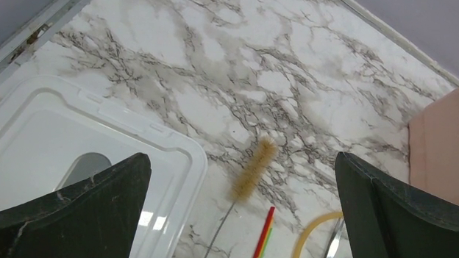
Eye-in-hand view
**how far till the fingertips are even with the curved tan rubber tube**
Close to 8.7 cm.

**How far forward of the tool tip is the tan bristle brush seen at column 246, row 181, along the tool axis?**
The tan bristle brush seen at column 246, row 181 is 10.8 cm ahead.

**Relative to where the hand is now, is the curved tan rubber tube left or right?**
That's right.

